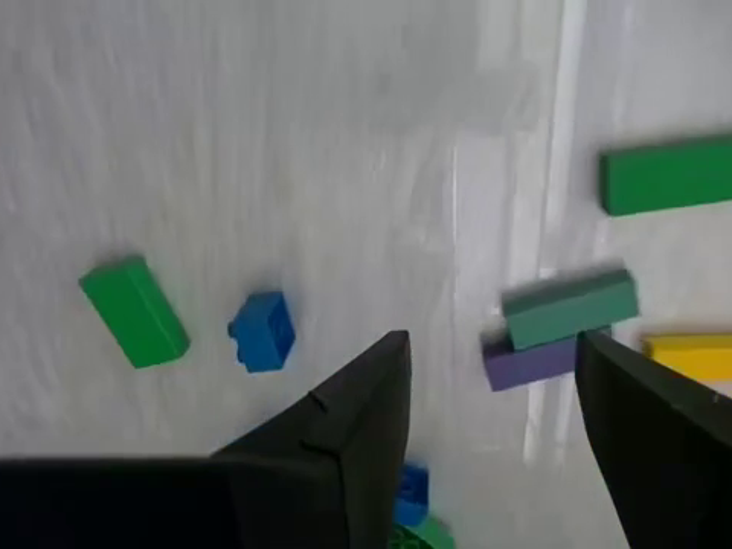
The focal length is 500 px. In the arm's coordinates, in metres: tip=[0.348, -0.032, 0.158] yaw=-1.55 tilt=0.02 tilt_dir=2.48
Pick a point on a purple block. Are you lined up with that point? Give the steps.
Purple block: at (531, 363)
Going straight down, the gripper lands at: (465, 197)
Gap right in the picture ≈ 0.038 m
Gap up in the picture ≈ -0.094 m
Picture right, in the arm's axes = (cos(yaw), sin(yaw)) = (cos(-1.55), sin(-1.55)) = (0.021, -1.000)
Picture up, in the arm's axes = (-sin(yaw), cos(yaw)) = (1.000, 0.021)
Move = gap right * picture right + gap up * picture up = 0.038 * (0.021, -1.000) + (-0.094) * (1.000, 0.021) = (-0.093, -0.040) m
Target = tip + move = (0.348, -0.032) + (-0.093, -0.040) = (0.255, -0.072) m
Distance to move = sqrt((-0.093)^2 + (-0.040)^2) = 0.101 m
Lined up (within 0.02 m)? 0.101 >= 0.02, so no
